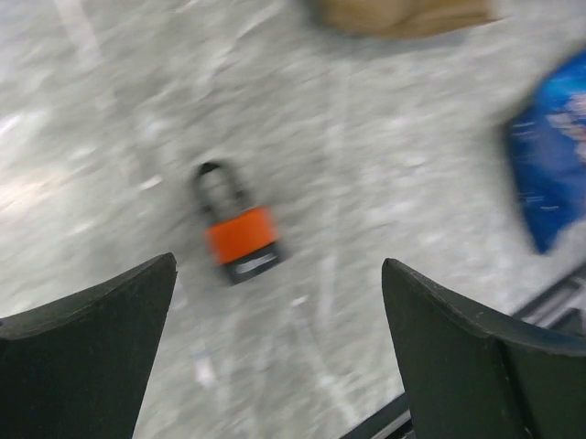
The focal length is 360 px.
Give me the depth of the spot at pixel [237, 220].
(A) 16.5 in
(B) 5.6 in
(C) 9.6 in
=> C
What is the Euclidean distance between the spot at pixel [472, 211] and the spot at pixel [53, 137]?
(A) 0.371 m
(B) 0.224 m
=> A
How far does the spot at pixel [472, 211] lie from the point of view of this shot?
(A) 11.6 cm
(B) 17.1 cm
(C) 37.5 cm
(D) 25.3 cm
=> C
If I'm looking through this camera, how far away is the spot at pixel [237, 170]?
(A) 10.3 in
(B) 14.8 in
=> A
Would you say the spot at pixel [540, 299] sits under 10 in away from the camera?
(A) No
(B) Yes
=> A
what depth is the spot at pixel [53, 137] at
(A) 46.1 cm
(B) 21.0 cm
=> B
